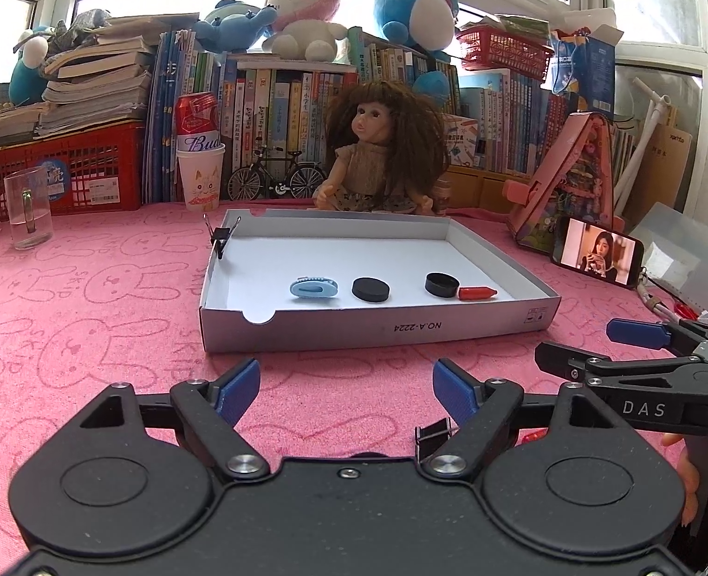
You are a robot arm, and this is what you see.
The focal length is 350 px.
Is the black binder clip at (x=221, y=238) or the can at (x=197, y=120) the nearer one?
The black binder clip

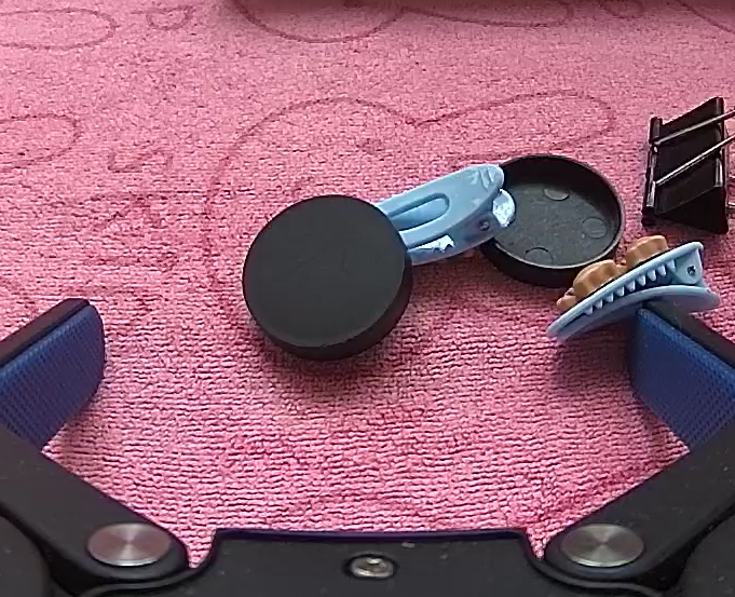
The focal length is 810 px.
Is the surface at (x=334, y=520) or the black lid at (x=555, y=206) the nearer one?
The surface at (x=334, y=520)

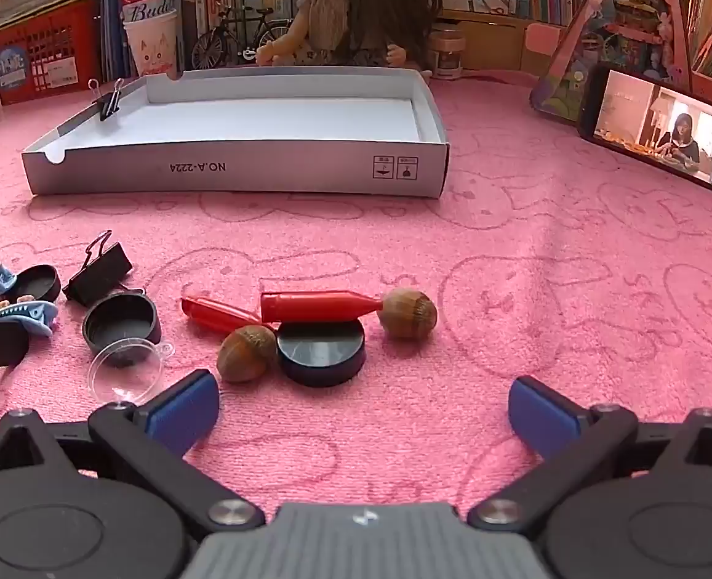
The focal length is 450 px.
Is the phone at (x=663, y=127) or the surface at (x=380, y=355) the nearer one?
The surface at (x=380, y=355)

